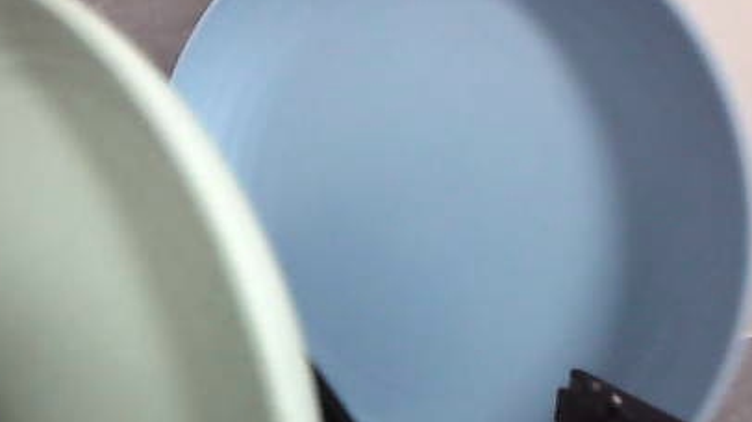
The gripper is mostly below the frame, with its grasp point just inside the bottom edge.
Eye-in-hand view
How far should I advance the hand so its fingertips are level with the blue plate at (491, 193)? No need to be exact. roughly 0.14 m
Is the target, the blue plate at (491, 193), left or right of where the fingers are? right
